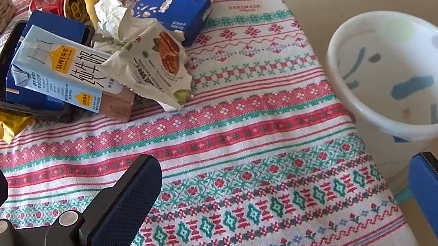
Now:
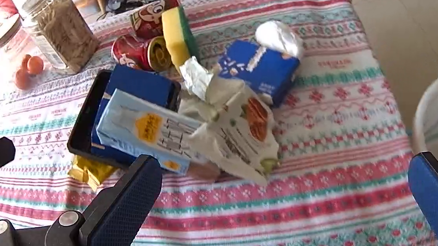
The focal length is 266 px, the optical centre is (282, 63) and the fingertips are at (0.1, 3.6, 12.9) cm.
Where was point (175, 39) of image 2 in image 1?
out of view
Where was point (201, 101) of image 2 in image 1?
[114, 41]
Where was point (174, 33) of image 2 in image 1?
out of view
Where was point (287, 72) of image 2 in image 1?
[198, 11]
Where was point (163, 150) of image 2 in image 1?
[75, 80]
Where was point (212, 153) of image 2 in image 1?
[125, 78]
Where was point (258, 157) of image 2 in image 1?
[171, 89]
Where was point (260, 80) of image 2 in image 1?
[171, 19]
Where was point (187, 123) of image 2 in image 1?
[100, 55]
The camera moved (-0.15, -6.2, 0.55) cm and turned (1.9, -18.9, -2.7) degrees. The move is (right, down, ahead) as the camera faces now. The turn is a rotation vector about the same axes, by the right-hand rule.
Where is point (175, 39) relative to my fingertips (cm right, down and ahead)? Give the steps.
Same point in image 1: out of view, so can't triangulate
Depth by eye ≈ 32.5 cm
Right of the camera ≈ -13.8 cm
Down from the camera ≈ -3.2 cm
From the fingertips = (right, down, depth) − fingertips = (-13.8, -3.2, 32.5) − (0.1, 3.6, 12.9) = (-13.9, -6.8, 19.6) cm
Between the fingers? no
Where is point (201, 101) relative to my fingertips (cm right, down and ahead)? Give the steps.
Same point in image 1: (114, 41)
Lens distortion: too large to triangulate
Depth by eye ≈ 26.7 cm
Right of the camera ≈ -8.5 cm
Down from the camera ≈ 3.9 cm
From the fingertips = (right, down, depth) − fingertips = (-8.5, 3.9, 26.7) − (0.1, 3.6, 12.9) = (-8.6, 0.3, 13.8) cm
Between the fingers? no
